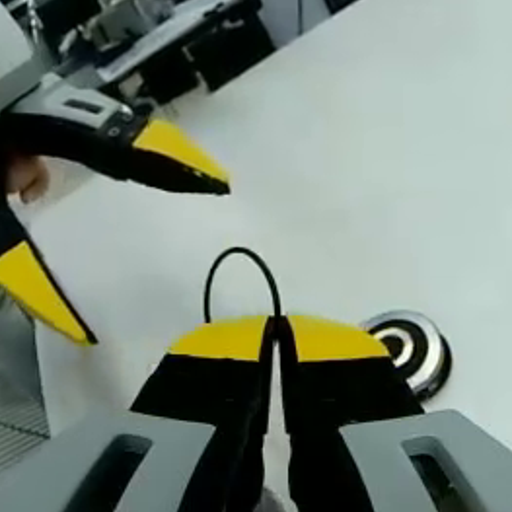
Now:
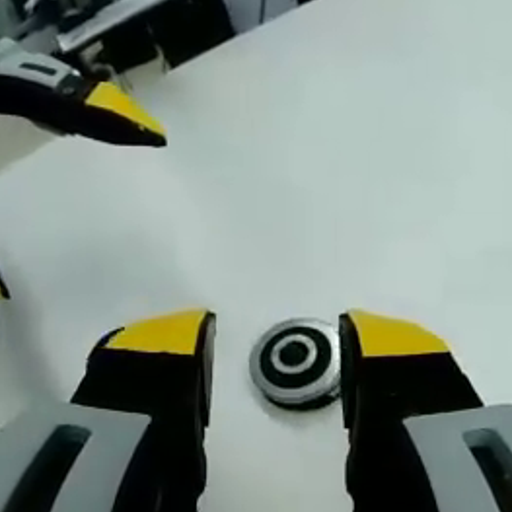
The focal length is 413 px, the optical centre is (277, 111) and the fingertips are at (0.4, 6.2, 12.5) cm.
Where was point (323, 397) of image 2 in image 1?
[422, 390]
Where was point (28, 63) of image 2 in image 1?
[72, 99]
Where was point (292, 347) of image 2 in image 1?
[388, 341]
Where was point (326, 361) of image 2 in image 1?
[423, 351]
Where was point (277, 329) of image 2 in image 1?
[369, 326]
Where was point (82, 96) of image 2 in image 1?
[129, 138]
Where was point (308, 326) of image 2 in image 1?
[400, 318]
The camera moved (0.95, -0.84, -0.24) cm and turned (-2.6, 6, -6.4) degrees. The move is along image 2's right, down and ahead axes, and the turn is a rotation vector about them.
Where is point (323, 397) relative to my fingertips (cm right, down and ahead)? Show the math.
In image 1: (422, 390)
Lens distortion: too large to triangulate
Depth ≈ 14.3 cm
Right of the camera ≈ 2.0 cm
Down from the camera ≈ 12.1 cm
Offset = (right, down, depth) - fingertips = (2.0, 12.1, 14.3) - (0.4, 6.2, 12.5) = (1.6, 5.9, 1.8) cm
Between the fingers? no
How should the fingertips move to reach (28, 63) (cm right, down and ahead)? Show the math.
In image 1: (72, 99)
Lens distortion: too large to triangulate
Depth ≈ 21.3 cm
Right of the camera ≈ -14.8 cm
Down from the camera ≈ -2.9 cm
Offset = (right, down, depth) - fingertips = (-14.8, -2.9, 21.3) - (0.4, 6.2, 12.5) = (-15.2, -9.1, 8.8) cm
Between the fingers? no
